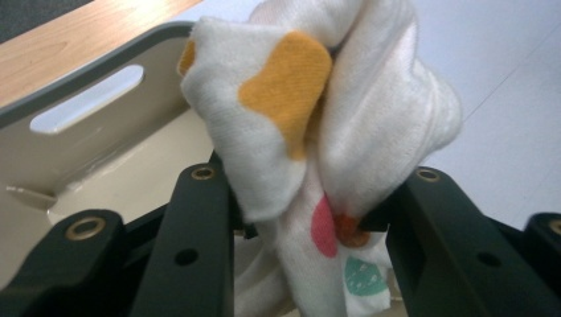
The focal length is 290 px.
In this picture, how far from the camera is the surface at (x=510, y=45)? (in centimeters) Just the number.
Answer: 34.3
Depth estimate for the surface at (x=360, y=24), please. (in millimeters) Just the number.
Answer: 70
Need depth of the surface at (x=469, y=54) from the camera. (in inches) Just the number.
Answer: 13.1
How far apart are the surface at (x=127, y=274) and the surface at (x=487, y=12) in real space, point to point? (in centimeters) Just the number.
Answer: 46.8
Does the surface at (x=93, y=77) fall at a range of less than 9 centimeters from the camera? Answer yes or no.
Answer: No.
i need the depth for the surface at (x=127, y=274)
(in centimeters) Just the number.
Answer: 6.3
